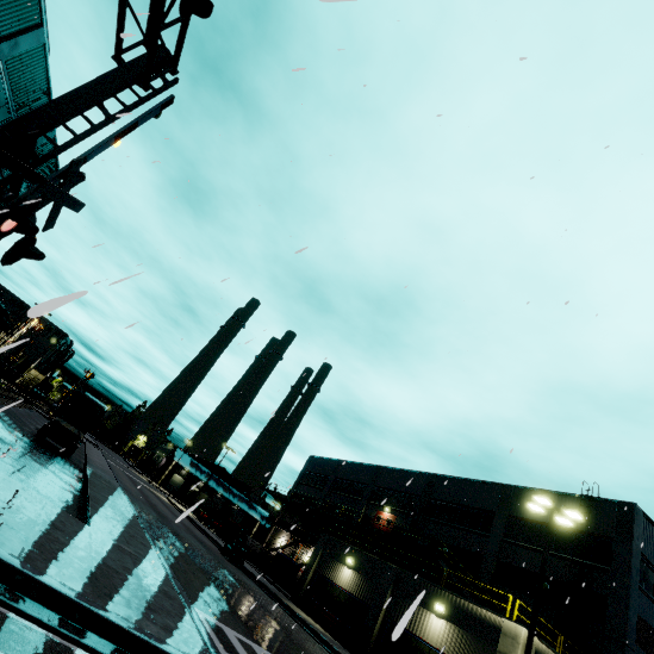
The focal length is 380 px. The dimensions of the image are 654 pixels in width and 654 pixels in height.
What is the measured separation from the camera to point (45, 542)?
6.81m

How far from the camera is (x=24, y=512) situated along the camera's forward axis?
754 cm

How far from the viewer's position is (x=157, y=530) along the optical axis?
20.0 m

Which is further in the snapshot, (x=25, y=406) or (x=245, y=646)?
(x=25, y=406)

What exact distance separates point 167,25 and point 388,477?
141ft

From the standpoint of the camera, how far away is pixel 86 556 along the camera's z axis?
7549mm

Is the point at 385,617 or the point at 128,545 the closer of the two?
the point at 128,545

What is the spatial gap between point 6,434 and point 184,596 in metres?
15.0

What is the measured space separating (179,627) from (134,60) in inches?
464

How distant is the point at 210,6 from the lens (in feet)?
22.3

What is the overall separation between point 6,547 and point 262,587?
25.6 m

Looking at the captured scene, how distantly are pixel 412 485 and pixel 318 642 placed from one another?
21252mm

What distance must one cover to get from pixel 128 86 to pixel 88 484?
52.9 feet

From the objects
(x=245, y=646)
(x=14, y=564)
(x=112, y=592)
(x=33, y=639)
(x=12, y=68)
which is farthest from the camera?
(x=12, y=68)

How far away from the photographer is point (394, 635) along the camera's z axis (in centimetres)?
168

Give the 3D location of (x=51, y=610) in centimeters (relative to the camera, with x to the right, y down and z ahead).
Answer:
(-375, 383, 529)

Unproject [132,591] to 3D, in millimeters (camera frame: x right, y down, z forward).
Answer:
(-3733, 5036, 7477)

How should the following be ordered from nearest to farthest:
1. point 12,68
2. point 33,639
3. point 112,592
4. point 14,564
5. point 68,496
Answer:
1. point 33,639
2. point 14,564
3. point 112,592
4. point 68,496
5. point 12,68

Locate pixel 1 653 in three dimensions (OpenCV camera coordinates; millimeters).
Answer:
(-3366, 3355, 4029)

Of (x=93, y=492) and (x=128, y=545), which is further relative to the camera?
(x=93, y=492)

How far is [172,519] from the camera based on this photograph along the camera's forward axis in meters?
31.0

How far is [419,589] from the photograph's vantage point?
22208 mm

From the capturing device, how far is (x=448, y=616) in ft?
65.9
